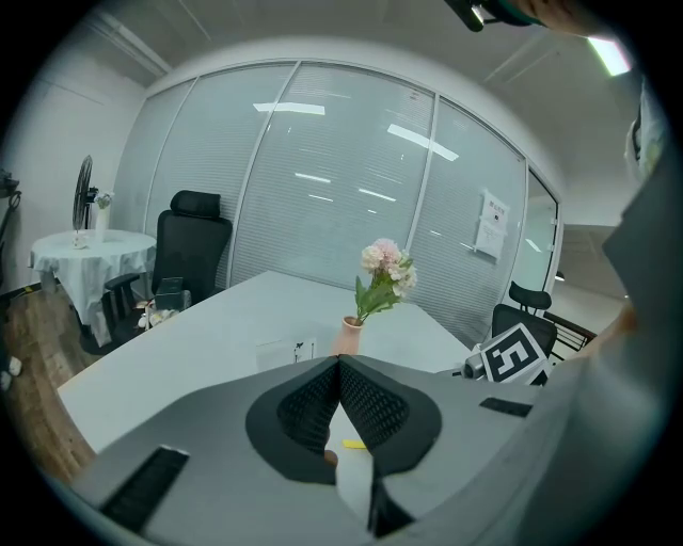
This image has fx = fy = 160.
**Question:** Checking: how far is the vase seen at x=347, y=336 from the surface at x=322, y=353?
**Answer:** 12.1 cm

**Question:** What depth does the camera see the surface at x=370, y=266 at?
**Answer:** 27.9 cm

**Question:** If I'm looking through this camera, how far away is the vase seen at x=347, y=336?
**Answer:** 30.2 cm

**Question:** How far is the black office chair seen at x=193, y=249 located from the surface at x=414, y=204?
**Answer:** 142.0 cm

